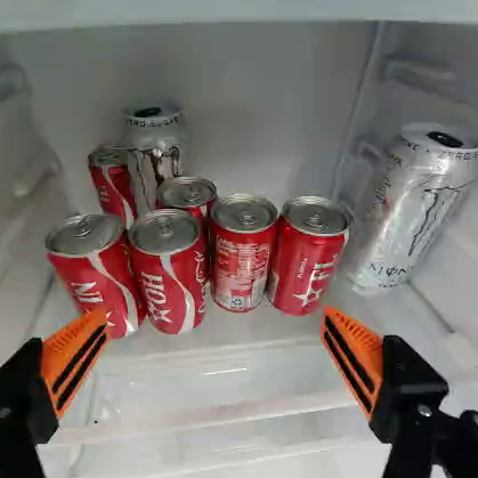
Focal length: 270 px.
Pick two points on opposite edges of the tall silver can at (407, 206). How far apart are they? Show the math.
True span ≈ 5.8 cm
Opposite edges: (376, 187), (440, 227)
Span in the image = √((440 − 376)² + (227 − 187)²) = 75 px
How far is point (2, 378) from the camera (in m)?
0.112
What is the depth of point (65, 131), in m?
0.313
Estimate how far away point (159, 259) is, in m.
0.189
